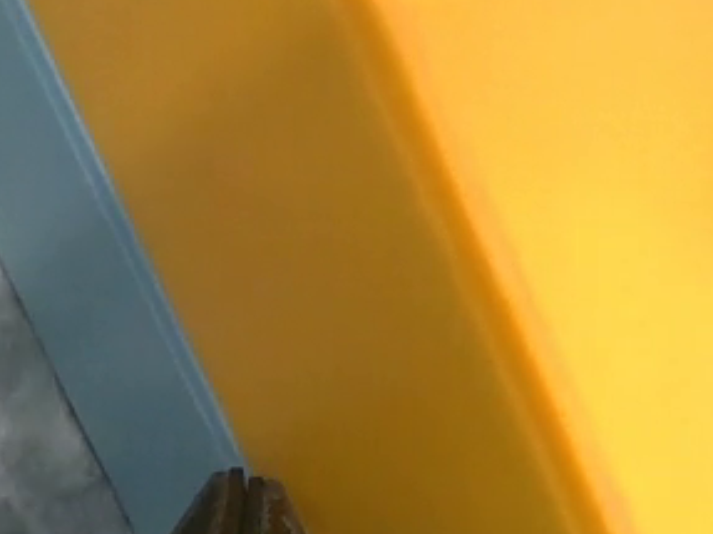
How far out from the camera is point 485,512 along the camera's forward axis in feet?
0.354

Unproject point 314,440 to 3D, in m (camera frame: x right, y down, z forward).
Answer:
(-0.006, 0.024, 0.131)

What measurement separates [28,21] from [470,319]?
92 mm

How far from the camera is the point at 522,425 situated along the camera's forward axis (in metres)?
0.099

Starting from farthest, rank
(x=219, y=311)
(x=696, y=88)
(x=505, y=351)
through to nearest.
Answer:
(x=219, y=311) > (x=696, y=88) > (x=505, y=351)

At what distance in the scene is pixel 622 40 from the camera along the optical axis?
0.376 feet

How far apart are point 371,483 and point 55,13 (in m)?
0.081

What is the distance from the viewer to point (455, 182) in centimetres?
9.7

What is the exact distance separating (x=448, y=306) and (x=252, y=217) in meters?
0.033

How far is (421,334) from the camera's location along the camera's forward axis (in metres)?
0.106

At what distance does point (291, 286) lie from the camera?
0.122 m

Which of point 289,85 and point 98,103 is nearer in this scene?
point 289,85

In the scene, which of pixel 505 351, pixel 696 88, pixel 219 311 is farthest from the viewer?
pixel 219 311

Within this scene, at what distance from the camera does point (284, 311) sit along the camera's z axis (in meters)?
0.125

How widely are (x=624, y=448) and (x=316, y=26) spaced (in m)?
0.053

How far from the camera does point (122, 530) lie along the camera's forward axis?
0.215 meters

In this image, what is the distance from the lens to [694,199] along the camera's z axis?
115 mm

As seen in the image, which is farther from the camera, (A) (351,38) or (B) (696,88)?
(B) (696,88)

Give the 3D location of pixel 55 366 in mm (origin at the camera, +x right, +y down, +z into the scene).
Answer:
(-67, 22, 212)

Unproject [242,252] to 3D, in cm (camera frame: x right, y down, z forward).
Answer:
(-1.5, -0.2, 12.8)

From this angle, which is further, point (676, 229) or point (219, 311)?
point (219, 311)
